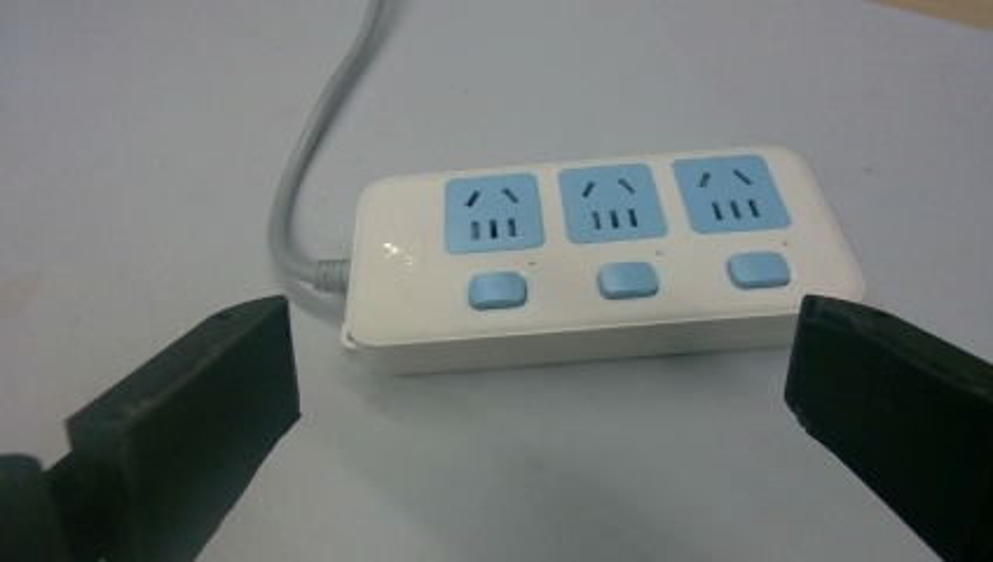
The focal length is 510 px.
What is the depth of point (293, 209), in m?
0.230
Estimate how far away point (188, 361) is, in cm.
6.8
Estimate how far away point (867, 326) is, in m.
0.076
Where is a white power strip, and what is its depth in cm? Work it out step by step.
Position in the image: (647, 254)
Endpoints: (352, 279), (842, 240)
Span in the image = sqrt((842 - 352)**2 + (279 - 240)**2) = 492 px
Physical span ~ 16.3 cm
Distance = focal length * physical span / span in the image = 510 * 16.3 / 492 = 16.9 cm
